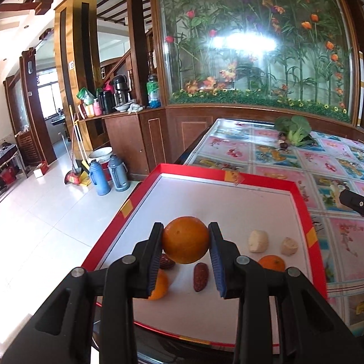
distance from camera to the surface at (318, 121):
0.979m
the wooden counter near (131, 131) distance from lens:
1.419m
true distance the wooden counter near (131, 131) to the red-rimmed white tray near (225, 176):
1.317m
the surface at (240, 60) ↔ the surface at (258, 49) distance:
0.187m
